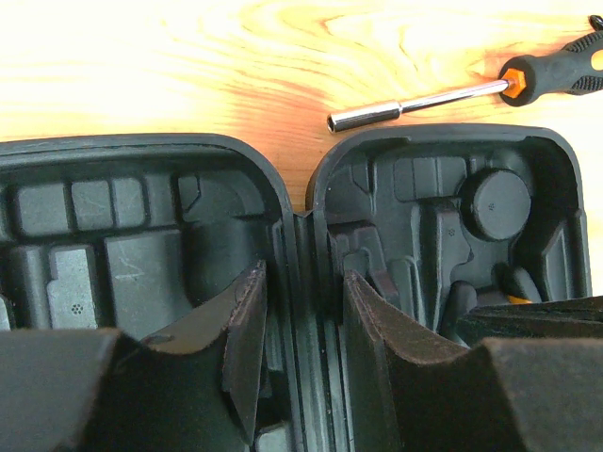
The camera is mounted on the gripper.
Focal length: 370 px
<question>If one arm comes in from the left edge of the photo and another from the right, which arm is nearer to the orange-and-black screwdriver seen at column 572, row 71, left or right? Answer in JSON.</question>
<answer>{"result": "right"}</answer>
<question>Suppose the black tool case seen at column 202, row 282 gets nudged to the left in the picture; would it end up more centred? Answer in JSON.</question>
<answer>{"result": "no"}</answer>
